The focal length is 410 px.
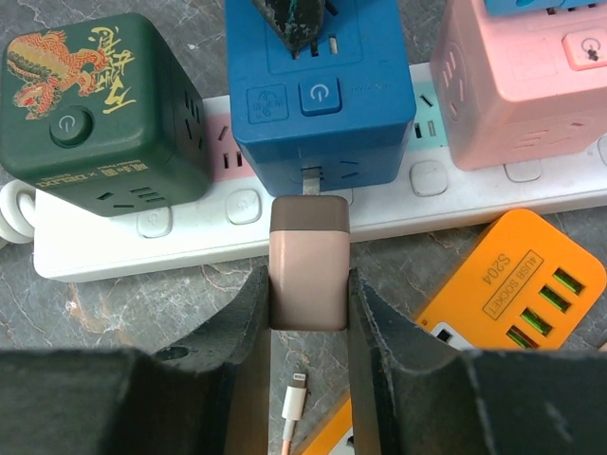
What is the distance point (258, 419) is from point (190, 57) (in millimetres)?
221

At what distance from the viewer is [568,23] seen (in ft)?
0.41

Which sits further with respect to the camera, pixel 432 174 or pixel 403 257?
pixel 403 257

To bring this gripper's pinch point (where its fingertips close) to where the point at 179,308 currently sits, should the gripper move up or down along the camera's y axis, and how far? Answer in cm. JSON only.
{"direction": "down", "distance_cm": 2.4}

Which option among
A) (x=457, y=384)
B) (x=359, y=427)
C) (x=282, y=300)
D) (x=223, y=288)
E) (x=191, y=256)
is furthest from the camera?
(x=223, y=288)

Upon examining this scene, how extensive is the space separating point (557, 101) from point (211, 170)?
0.450 ft

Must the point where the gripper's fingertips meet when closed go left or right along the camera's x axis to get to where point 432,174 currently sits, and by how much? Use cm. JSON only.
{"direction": "right", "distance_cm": 5.4}

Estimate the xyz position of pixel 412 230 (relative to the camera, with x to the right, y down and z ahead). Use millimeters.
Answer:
(52, 2, 193)

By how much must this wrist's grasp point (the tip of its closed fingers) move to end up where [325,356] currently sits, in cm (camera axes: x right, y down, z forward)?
(0.8, 4.5, 4.8)

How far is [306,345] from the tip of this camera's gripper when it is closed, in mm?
64

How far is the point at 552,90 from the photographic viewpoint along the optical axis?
123mm

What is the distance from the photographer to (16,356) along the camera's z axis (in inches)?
1.39

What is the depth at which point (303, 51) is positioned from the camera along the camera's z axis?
13.4 cm

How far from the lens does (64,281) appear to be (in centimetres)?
20.5

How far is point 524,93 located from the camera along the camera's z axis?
0.12 meters

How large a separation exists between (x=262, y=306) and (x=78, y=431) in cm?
7.6

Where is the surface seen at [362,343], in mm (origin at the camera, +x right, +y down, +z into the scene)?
(13, 25, 86)

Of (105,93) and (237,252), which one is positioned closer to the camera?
(105,93)

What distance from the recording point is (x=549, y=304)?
16.2cm

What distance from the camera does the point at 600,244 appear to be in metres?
0.19

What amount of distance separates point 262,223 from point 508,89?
110mm

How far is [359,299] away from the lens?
4.30 inches

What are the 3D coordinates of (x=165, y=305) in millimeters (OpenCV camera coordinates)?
(-71, 40, 212)

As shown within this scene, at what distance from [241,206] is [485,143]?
0.342 feet

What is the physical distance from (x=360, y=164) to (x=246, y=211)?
5.9cm

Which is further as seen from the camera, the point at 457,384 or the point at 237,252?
the point at 237,252

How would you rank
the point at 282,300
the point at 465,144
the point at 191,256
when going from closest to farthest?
the point at 282,300 → the point at 465,144 → the point at 191,256
